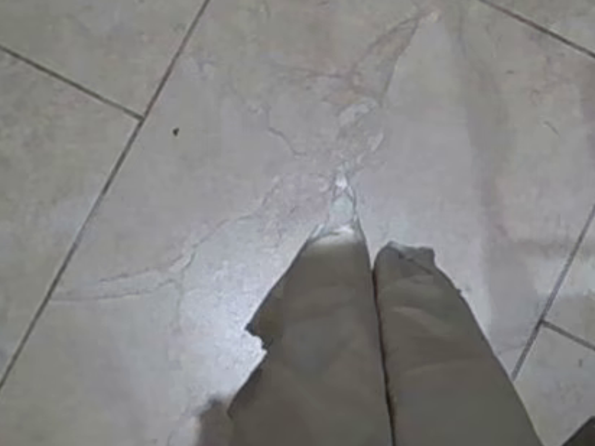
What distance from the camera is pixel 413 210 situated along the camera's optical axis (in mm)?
724

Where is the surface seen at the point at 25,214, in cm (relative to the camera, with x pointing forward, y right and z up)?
(71.6, -20.8, 0.6)

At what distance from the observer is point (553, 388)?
2.306ft

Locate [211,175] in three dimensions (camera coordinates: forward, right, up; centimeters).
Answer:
(72.5, -6.7, 3.5)

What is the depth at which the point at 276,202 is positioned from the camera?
722 mm

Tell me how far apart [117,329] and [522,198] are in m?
0.323

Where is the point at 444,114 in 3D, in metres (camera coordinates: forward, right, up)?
(0.737, 0.111, 0.082)

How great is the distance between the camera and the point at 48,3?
74.4 cm

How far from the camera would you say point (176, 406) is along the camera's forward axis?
69.5 cm

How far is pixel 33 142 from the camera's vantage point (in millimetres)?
725

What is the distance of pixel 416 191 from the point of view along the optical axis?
72.6cm

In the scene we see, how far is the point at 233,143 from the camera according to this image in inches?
28.71

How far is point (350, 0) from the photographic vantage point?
2.462ft

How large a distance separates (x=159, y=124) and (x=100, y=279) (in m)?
0.127
